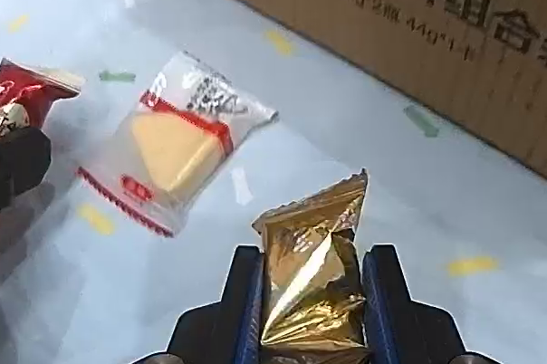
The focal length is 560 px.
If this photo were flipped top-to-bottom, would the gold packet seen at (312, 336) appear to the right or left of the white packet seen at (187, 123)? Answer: right
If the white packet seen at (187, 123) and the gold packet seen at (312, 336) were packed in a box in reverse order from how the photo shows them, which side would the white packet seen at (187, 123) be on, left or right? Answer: right
